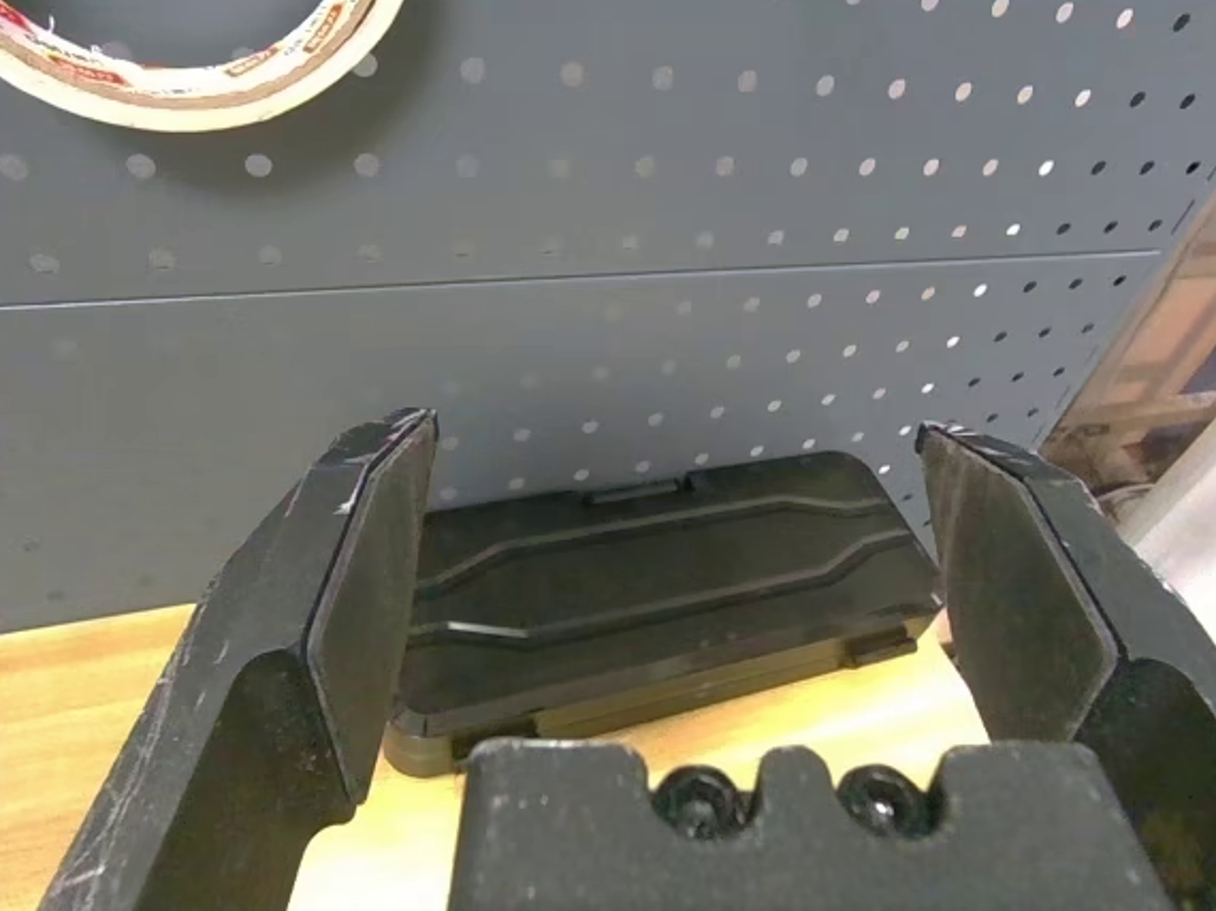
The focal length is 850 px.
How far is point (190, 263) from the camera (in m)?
0.20
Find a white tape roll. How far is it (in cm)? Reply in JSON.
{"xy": [103, 88], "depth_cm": 15.2}
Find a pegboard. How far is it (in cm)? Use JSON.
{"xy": [653, 120], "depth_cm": 22.1}
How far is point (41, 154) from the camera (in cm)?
17.5
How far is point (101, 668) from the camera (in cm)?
26.3
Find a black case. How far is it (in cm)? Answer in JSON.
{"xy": [572, 613], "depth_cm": 26.0}
